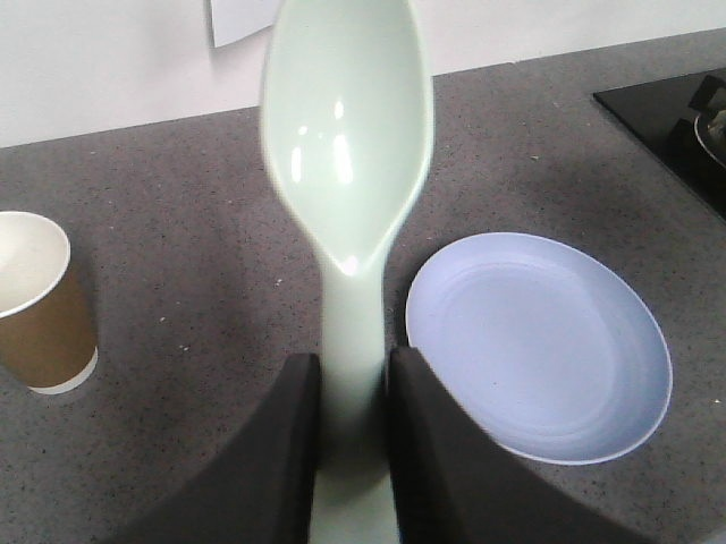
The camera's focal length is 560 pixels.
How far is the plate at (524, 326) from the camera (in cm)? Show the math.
True size ~ 22.5 cm
Endpoints: (445, 247), (641, 443)
Size in the image = sqrt((641 - 445)**2 + (443 - 247)**2) = 277 px
Depth = focal length * true size / size in the image = 560 * 22.5 / 277 = 45.5 cm
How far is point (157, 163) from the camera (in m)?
0.625
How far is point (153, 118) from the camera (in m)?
0.665
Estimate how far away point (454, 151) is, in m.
0.677
